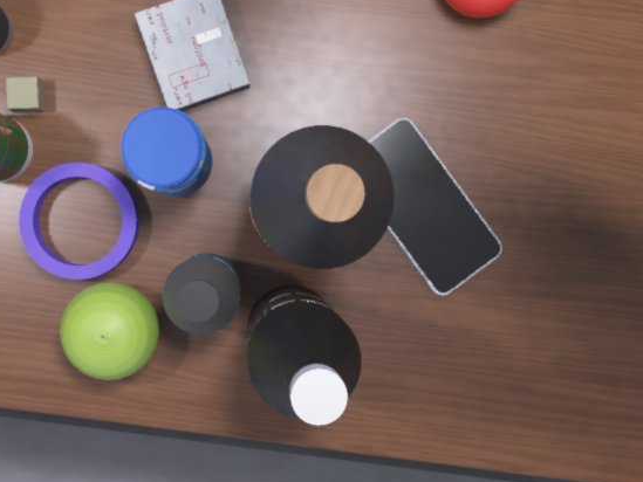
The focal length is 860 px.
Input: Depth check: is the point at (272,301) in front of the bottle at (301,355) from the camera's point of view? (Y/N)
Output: N.
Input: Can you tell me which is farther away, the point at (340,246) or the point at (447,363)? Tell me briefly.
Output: the point at (447,363)
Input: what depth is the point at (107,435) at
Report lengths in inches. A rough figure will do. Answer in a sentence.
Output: It's about 58 in away.
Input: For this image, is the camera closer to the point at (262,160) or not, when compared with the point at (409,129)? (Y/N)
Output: Y.
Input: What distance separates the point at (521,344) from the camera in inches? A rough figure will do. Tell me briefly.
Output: Roughly 31 in from the viewpoint.
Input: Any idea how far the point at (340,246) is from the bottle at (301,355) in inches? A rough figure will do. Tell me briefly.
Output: Somewhere around 3 in.
